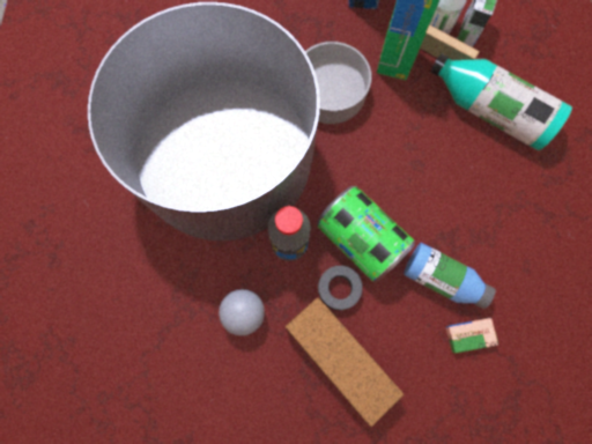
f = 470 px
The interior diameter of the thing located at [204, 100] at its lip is 253 millimeters.
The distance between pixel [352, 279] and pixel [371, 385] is 133 millimeters.
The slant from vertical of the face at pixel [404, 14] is 0°.
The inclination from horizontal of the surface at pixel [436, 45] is 89°.
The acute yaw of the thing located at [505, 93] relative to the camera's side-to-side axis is 34°.
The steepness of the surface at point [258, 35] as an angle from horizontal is 89°.
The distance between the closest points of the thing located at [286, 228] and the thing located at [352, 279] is 38 millimeters.
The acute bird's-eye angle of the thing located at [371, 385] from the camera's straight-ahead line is 43°.
